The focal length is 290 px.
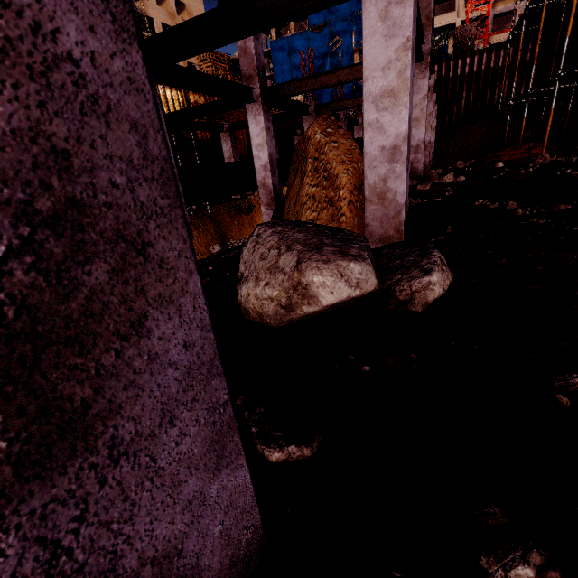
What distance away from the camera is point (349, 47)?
5062 cm

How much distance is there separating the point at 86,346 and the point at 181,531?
1.56ft

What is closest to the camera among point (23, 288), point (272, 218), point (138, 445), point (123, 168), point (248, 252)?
point (23, 288)

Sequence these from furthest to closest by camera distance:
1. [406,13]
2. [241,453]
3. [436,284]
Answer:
[406,13]
[436,284]
[241,453]

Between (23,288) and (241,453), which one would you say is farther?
(241,453)

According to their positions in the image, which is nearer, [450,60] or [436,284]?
[436,284]

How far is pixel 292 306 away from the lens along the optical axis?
2.63m

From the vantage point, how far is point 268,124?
1005 centimetres

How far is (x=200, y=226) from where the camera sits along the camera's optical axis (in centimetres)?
1155

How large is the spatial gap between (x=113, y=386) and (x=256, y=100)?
11165 mm

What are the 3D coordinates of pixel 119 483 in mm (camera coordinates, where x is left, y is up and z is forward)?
(275, -316, 469)

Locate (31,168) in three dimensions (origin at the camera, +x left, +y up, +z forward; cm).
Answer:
(30, 14, 34)

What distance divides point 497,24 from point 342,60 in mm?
24275

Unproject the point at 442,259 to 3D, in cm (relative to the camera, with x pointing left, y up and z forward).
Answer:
(-143, 27, 270)

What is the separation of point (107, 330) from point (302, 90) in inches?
424

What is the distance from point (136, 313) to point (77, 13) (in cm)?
41

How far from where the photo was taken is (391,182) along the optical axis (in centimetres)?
434

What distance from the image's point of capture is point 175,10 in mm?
45094

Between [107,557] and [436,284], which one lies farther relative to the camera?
[436,284]

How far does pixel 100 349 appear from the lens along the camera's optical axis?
16.8 inches

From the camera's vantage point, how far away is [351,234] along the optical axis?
2.89m

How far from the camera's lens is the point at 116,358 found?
448 mm

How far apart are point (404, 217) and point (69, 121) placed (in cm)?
467
